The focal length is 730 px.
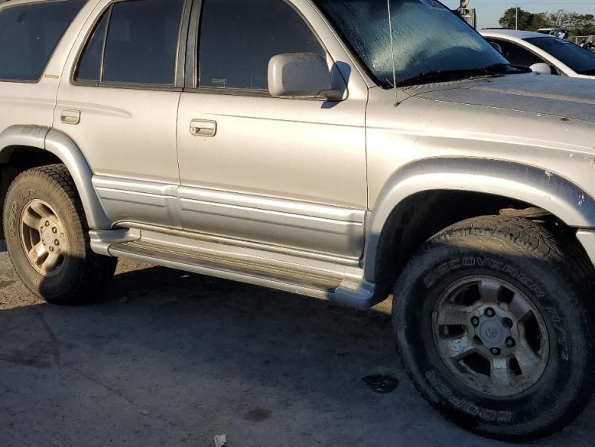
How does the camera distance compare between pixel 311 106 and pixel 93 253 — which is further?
pixel 93 253

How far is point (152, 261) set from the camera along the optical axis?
4.25 meters

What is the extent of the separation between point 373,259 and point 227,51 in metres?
1.45

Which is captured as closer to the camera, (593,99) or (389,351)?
(593,99)

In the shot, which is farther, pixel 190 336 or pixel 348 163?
pixel 190 336

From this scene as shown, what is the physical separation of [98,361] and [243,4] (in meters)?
2.09

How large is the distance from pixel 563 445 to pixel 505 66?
212 centimetres

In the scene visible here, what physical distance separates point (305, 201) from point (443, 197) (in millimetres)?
688

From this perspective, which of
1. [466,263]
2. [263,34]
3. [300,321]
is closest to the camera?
[466,263]

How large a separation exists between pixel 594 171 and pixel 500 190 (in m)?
0.37

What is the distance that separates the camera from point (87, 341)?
14.4 ft

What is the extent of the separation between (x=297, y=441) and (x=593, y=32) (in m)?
45.8

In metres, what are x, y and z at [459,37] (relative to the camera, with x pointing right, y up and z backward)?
(0.95, 1.09, -4.17)

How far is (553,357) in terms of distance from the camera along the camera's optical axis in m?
2.88

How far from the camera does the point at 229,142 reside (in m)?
3.81

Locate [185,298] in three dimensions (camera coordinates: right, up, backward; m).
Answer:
(-0.75, -0.50, -5.07)

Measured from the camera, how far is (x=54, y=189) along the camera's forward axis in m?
4.69

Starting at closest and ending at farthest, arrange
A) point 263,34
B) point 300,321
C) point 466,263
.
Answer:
point 466,263 → point 263,34 → point 300,321

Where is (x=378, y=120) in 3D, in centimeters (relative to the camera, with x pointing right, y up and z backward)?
(37, 47, -330)

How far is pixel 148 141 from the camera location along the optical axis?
4161 millimetres

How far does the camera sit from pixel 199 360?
4055 mm

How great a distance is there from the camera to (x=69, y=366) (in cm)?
406

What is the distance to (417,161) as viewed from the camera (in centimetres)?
314
